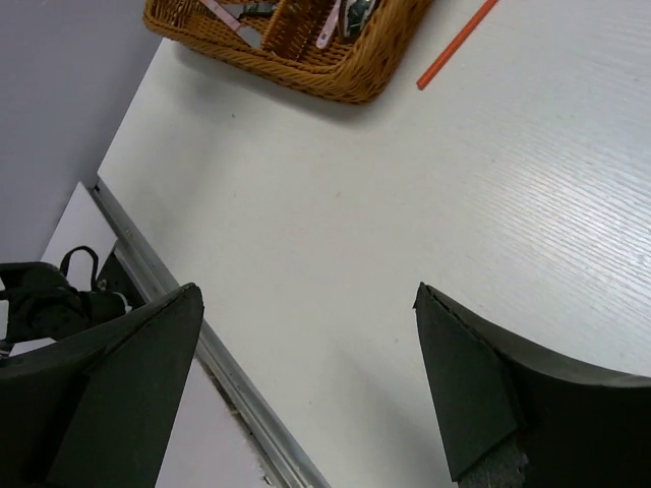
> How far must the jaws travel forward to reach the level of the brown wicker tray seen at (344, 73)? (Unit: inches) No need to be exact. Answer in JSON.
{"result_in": 9}
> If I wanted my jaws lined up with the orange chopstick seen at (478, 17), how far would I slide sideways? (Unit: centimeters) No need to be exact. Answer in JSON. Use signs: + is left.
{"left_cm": -13}
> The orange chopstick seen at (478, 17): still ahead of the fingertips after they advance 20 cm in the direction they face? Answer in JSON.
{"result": true}
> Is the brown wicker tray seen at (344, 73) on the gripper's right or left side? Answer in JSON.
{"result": "right"}
